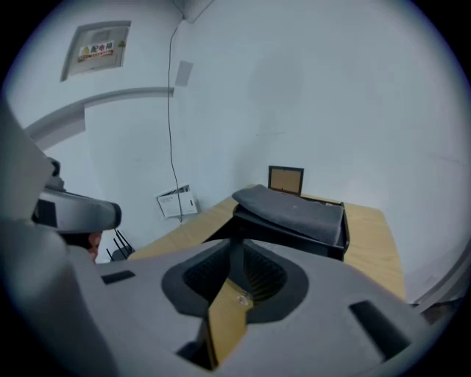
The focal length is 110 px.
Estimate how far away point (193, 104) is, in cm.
68.9
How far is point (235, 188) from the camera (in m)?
0.681
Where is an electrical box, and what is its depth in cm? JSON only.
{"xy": [177, 202], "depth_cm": 81.0}
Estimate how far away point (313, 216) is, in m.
0.186
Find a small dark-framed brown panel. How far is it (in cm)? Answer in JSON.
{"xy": [285, 180], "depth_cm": 43.8}
